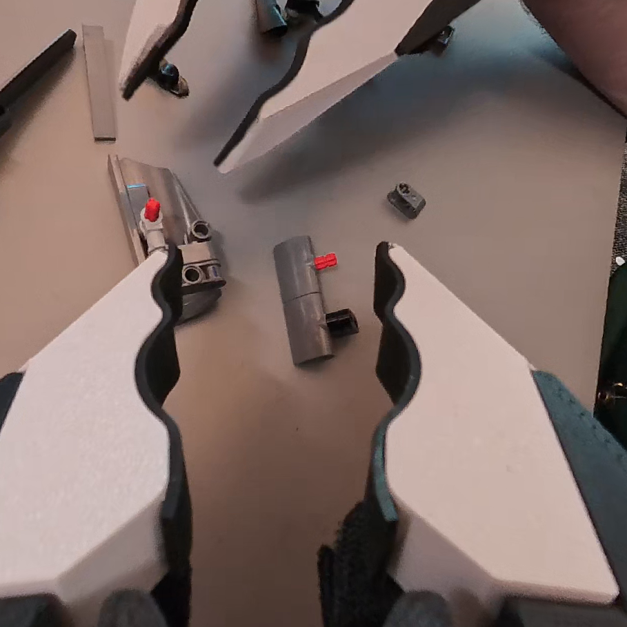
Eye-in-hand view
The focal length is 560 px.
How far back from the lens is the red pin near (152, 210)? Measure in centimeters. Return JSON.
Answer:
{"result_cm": 18.2}
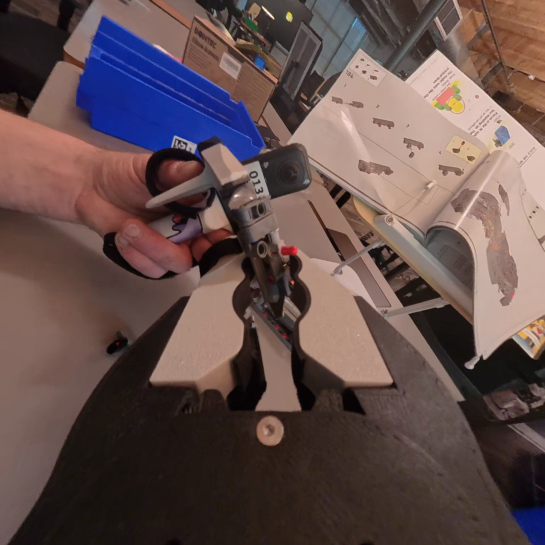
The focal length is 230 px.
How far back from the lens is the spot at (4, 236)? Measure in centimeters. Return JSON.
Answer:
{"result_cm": 21.5}
